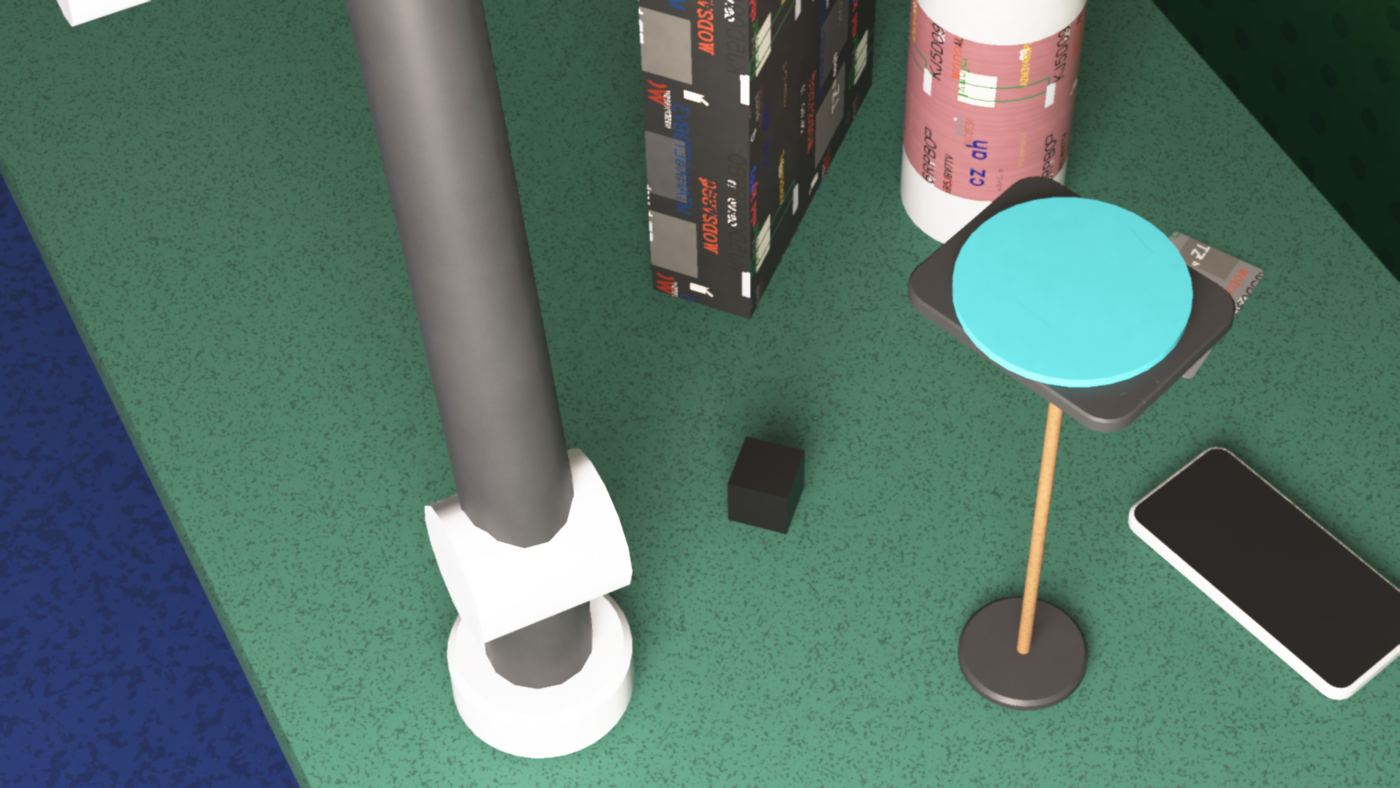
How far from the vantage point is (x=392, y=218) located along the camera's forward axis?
151.8cm

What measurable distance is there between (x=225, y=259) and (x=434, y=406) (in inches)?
6.11

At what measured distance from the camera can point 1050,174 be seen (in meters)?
1.467

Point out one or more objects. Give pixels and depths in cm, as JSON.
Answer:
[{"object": "phone", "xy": [1274, 570], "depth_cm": 135.7}, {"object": "cube", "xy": [766, 485], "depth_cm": 136.6}]

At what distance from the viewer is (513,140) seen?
155.1 cm

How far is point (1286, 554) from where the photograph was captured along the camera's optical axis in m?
1.363

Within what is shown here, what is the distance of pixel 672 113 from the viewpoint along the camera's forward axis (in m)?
1.368

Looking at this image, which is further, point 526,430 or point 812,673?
point 812,673

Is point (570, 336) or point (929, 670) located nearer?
point (929, 670)

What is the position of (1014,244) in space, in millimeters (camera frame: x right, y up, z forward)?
(127, 61, 1136)

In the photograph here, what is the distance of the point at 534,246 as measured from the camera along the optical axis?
150.3 cm

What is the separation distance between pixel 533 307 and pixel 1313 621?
0.434 meters

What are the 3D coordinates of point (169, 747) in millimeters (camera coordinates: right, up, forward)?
(-444, -296, 2345)

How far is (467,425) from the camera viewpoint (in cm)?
116.6

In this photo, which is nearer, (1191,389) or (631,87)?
(1191,389)

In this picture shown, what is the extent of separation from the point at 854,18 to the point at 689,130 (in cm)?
16.0

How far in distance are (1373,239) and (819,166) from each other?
2.289 ft

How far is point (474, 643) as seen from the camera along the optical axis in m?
1.308
